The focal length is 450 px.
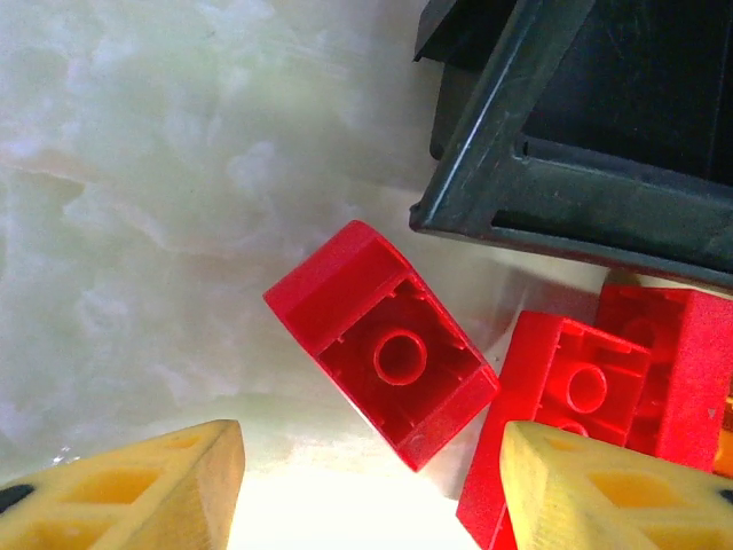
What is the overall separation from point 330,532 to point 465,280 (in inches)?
3.23

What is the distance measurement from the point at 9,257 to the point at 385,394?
97 mm

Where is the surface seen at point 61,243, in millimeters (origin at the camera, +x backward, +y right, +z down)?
(-109, -75, -8)

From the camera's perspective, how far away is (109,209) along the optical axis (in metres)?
0.11

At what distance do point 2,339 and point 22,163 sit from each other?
0.04 metres

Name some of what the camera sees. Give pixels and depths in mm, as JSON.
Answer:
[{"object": "upturned red brick", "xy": [384, 344], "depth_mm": 112}]

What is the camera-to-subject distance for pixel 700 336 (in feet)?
0.38

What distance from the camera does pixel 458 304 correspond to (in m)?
0.14

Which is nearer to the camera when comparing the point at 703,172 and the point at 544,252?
the point at 544,252

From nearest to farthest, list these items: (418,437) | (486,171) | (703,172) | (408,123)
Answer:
(486,171) → (418,437) → (408,123) → (703,172)

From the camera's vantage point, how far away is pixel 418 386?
0.11m

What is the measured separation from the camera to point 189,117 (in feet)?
0.38

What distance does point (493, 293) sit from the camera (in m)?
0.14

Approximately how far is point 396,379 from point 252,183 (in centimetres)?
6.3

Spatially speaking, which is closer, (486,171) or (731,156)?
(486,171)

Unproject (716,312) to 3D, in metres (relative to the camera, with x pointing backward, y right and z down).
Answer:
(-0.118, 0.093, 0.010)

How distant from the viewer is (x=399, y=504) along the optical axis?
0.430 feet

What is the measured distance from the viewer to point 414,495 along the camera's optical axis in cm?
13.2
